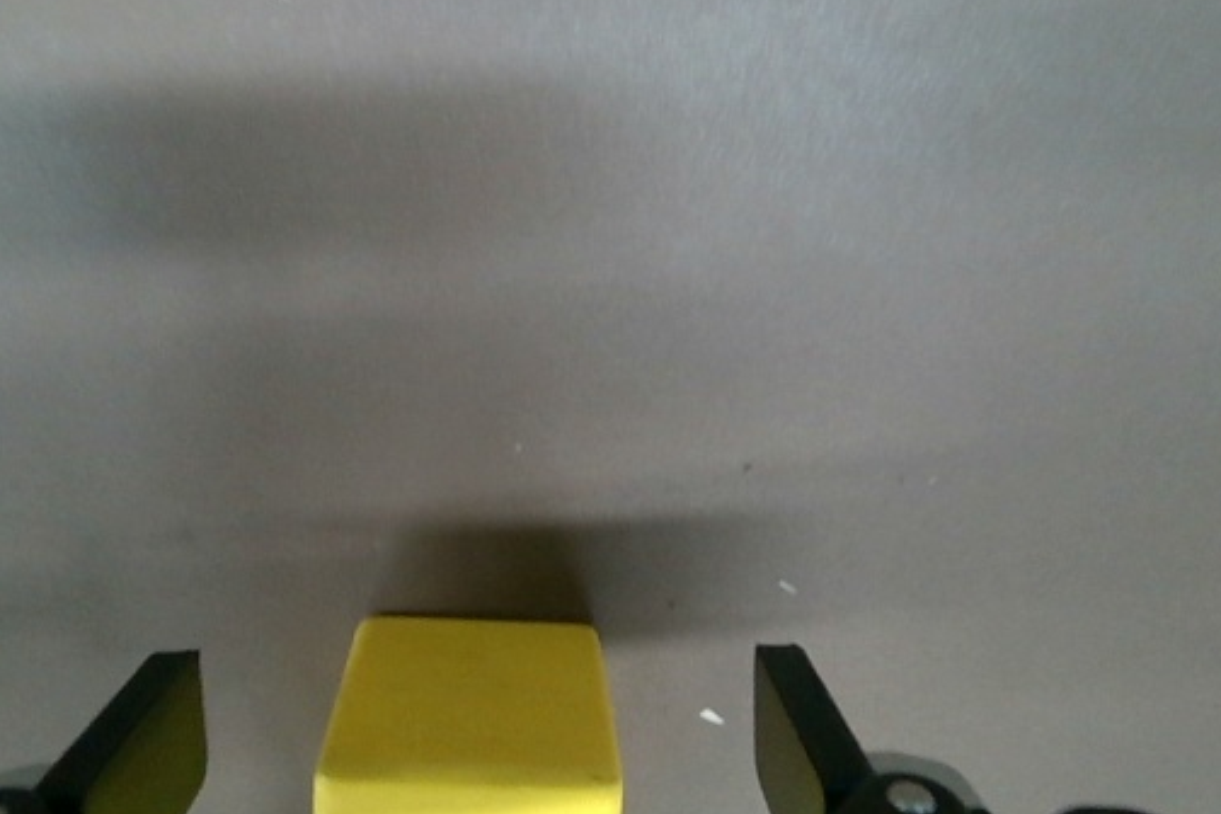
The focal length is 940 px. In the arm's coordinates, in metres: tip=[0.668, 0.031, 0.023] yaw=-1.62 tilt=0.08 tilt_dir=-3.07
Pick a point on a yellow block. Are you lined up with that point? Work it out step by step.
Yellow block: pixel (468, 759)
Where the gripper would land: (485, 593)
Offset right in the image ~ -0.002 m
Offset up in the image ~ -0.008 m
Image right, in the arm's axes = (cos(yaw), sin(yaw)) = (cos(-1.62), sin(-1.62)) = (-0.049, -0.999)
Image up, in the arm's axes = (-sin(yaw), cos(yaw)) = (0.999, -0.049)
Move = offset right * image right + offset up * image up = -0.002 * (-0.049, -0.999) + (-0.008) * (0.999, -0.049) = (-0.008, 0.002) m
Goal = tip + move = (0.668, 0.031) + (-0.008, 0.002) = (0.660, 0.033) m
Distance to move = sqrt((-0.008)**2 + 0.002**2) = 0.008 m
Lined up (within 0.02 m)? 0.008 < 0.02, so yes
